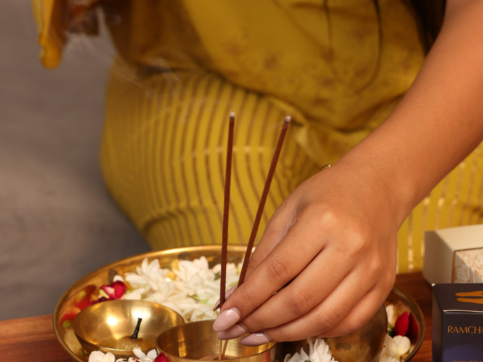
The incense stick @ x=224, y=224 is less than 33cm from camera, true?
no
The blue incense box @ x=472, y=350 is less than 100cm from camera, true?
yes
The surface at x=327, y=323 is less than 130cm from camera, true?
yes
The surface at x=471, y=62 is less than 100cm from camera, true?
yes
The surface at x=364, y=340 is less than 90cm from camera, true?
yes
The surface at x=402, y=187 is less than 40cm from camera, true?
no
